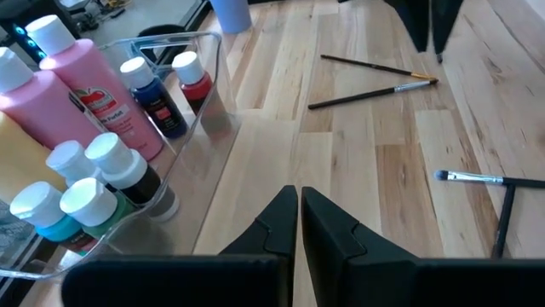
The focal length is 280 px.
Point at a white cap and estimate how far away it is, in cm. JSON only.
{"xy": [48, 31], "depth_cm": 22.2}
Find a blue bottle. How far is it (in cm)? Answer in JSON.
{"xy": [150, 93], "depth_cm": 29.9}
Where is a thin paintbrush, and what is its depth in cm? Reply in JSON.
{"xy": [413, 85], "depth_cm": 32.5}
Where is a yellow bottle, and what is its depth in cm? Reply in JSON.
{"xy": [23, 154], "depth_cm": 20.1}
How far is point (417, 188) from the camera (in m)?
0.245
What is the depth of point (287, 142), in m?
0.312
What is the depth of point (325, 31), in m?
0.449
